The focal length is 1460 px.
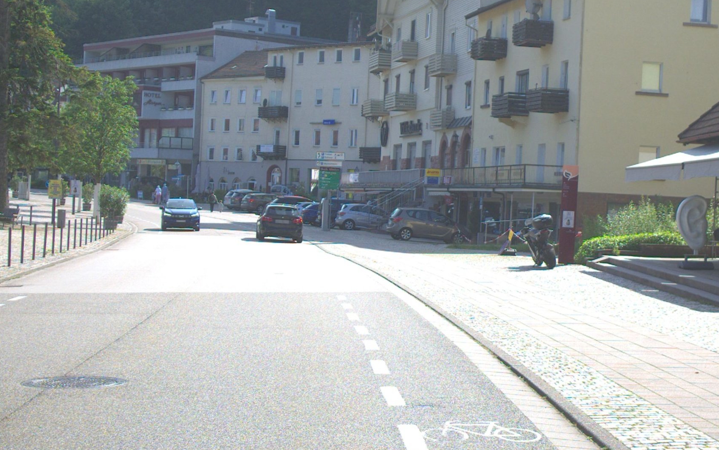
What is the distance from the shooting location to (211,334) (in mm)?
16840

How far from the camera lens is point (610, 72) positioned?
64.3 metres

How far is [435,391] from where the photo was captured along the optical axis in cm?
1192

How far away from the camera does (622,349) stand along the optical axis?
1582cm

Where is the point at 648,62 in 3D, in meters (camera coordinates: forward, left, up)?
(64.61, -12.85, 7.16)

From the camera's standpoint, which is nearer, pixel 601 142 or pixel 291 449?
pixel 291 449

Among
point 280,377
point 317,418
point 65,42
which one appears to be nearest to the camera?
point 317,418

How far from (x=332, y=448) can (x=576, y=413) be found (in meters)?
2.31

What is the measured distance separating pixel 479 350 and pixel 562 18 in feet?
184

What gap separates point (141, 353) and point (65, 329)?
3037 mm

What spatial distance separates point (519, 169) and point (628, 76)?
6.46m

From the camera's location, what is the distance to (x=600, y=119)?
6423 cm

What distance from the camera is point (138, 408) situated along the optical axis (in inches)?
424

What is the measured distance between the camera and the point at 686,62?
6492cm

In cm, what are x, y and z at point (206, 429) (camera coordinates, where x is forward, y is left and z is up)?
(986, 104, -138)

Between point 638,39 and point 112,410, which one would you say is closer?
point 112,410

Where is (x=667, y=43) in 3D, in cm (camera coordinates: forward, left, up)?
(6478, -1374, 801)

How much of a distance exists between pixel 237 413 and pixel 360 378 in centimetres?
221

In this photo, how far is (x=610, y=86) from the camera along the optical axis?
64279 mm

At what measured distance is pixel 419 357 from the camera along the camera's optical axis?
47.4 feet

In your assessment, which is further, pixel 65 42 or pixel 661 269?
pixel 65 42

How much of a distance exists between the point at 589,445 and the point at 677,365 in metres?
4.93

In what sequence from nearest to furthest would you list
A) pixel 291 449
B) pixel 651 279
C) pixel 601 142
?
1. pixel 291 449
2. pixel 651 279
3. pixel 601 142
